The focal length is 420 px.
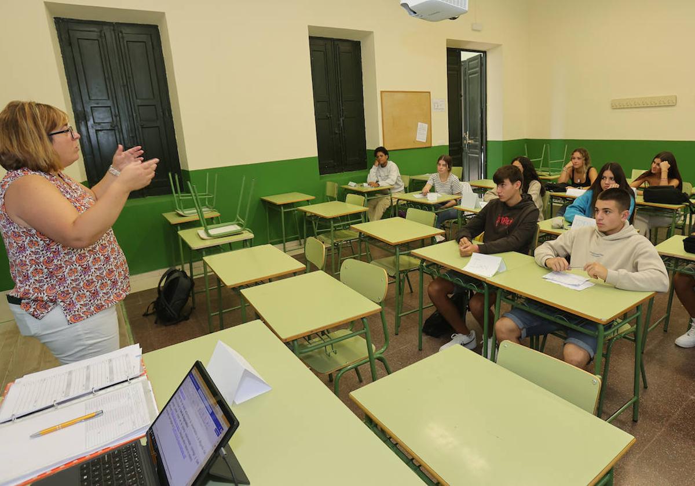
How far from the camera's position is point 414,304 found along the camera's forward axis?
367 centimetres

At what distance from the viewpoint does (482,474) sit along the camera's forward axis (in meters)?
1.03

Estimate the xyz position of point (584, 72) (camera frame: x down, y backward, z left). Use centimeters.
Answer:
(-265, -652, -368)

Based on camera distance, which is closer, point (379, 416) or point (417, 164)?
point (379, 416)

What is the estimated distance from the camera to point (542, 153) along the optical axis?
282 inches

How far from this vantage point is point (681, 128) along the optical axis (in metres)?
5.54

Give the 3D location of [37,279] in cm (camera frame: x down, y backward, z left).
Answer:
(12, -138, 102)

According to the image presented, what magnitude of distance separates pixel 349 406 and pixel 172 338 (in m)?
1.73

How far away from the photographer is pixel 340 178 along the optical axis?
588cm

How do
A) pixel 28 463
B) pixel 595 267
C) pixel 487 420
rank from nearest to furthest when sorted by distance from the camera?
pixel 28 463
pixel 487 420
pixel 595 267

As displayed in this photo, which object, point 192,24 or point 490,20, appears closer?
point 192,24

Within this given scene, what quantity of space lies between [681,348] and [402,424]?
256 centimetres

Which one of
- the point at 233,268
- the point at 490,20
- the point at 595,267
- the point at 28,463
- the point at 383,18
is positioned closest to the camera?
the point at 28,463

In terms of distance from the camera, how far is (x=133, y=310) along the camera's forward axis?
3.93 metres

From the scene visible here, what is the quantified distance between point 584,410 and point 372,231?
2.31m

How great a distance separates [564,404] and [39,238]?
173 centimetres

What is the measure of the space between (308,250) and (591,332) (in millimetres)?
1783

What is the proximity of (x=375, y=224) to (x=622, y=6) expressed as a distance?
531 cm

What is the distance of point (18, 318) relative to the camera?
1.40m

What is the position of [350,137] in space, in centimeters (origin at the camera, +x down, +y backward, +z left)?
(-154, -612, -5)

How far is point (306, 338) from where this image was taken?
2324 mm

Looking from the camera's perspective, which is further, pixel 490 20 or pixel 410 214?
pixel 490 20

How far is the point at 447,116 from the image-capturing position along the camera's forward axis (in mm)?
6676
